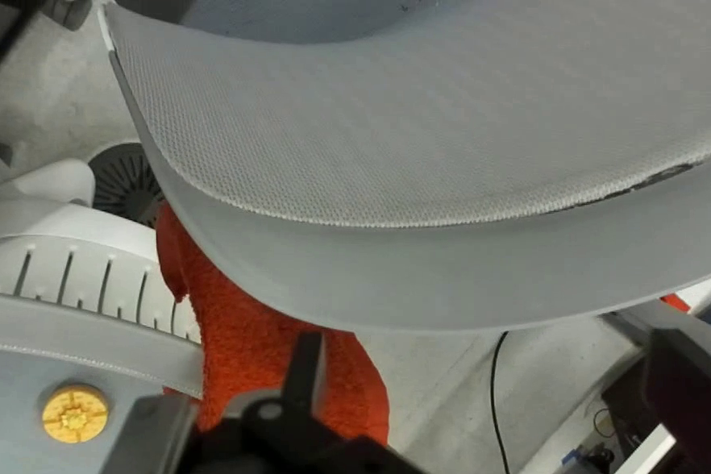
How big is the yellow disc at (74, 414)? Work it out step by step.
Actual span ≈ 7.5 cm
Opposite edges: (74, 384), (74, 442)
Span in the image = 442 - 384 = 58 px
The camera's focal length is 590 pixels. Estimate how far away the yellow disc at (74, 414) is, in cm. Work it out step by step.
Distance from the camera = focal length × actual span / span in the image = 590 × 7.5 / 58 = 76.3 cm
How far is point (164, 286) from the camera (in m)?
0.622
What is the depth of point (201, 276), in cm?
28.8
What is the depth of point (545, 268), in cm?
24.4
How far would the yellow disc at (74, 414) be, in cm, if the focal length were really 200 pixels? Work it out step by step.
Distance from the camera = focal length × actual span / span in the image = 200 × 7.5 / 58 = 25.9 cm
